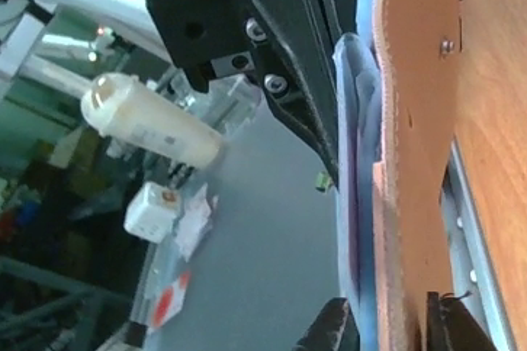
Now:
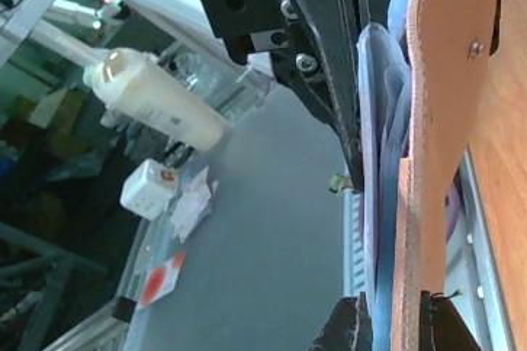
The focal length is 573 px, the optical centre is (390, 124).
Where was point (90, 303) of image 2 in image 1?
hidden
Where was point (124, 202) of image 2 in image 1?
[128, 227]
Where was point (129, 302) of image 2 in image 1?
[141, 327]
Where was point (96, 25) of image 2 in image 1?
[92, 57]
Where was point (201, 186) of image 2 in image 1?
[201, 203]
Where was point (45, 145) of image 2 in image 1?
[67, 185]
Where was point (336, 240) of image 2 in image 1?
[330, 240]
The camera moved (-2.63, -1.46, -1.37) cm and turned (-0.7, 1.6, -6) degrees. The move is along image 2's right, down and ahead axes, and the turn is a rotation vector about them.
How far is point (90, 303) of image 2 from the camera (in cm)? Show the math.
In image 1: hidden, so can't triangulate
Depth by eye: about 330.1 cm
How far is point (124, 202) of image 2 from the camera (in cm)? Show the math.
In image 1: (128, 227)
Lens distortion: small
Corrected for the turn = (128, 227) rotated by (0.7, -1.6, 6) degrees = (100, 192)
Parallax in x = 100 - 124 = -24 px
Pixels from centre = 100 - 390 = -290 px
Depth = (focal length * move right - pixels from centre * move ahead) / parallax = (573 * (-2.63) - (-290) * (-1.37)) / (-24) = (-1506.99 - 397.3) / (-24) = -1904.29 / (-24) = 79.3 cm
